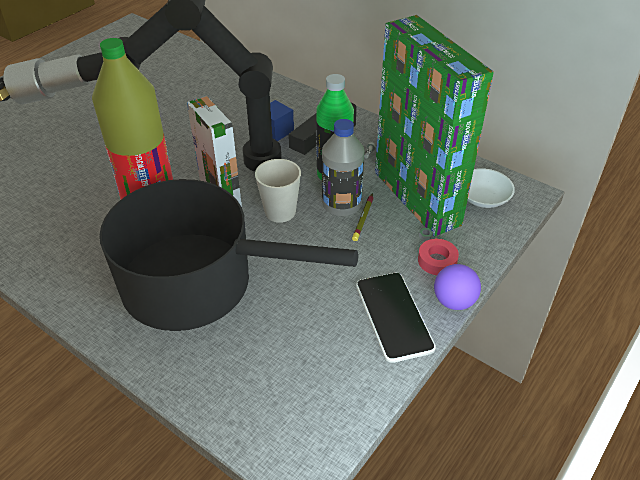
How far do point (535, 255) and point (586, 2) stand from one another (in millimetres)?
609

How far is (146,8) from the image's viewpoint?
11.518 feet

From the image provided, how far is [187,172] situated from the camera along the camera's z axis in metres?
1.19

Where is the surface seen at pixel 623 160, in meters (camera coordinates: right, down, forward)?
(1.181, -0.309, 2.586)

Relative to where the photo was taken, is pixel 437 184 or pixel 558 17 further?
pixel 558 17

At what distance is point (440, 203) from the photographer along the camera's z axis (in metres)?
1.02

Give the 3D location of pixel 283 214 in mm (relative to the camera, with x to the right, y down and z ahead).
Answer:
(-59, -42, 1083)

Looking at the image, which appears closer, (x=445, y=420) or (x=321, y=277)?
(x=321, y=277)

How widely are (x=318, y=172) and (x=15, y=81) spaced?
515 millimetres

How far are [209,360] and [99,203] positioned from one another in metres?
0.39

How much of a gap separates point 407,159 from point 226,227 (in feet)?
1.01

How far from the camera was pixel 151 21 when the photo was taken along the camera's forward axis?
1.01 m

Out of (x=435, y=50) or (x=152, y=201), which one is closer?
(x=435, y=50)

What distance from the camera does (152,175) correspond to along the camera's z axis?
1.01 metres

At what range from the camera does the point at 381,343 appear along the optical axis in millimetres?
915

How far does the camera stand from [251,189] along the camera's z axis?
3.798ft

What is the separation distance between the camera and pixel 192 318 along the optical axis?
0.93 metres
